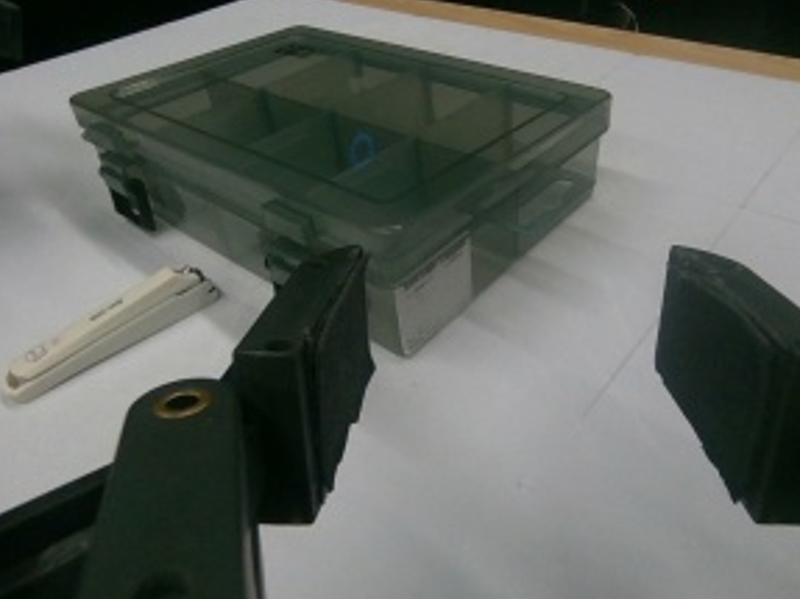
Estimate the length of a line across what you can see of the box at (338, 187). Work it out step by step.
True size ~ 20.1 cm
Edge pixels: (84, 133), (547, 232)
Size in the image = sqrt((547 - 84)**2 + (232 - 133)**2) = 473 px
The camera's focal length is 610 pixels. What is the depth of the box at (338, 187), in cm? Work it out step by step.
Depth = focal length * true size / size in the image = 610 * 20.1 / 473 = 25.9 cm
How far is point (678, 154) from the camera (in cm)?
29.7
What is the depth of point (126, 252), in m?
0.255
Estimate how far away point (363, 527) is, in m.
0.153
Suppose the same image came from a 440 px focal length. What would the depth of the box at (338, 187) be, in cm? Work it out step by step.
Depth = focal length * true size / size in the image = 440 * 20.1 / 473 = 18.7 cm
